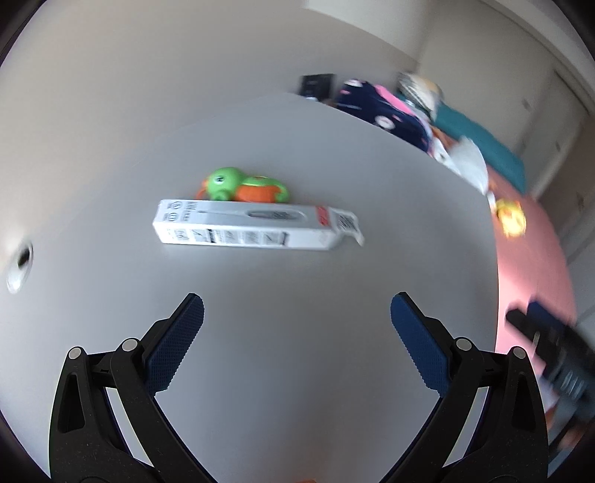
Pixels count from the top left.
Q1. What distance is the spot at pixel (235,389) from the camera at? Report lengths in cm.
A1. roughly 11.5 centimeters

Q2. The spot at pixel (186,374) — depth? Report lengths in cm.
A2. roughly 11.3 centimeters

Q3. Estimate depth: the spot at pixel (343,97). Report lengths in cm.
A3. roughly 55.7 centimeters

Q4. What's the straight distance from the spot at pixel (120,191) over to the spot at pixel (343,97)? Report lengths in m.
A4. roughly 0.600 meters

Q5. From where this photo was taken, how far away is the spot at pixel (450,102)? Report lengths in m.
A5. roughly 1.891 meters

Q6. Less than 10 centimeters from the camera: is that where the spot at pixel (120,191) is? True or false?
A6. false

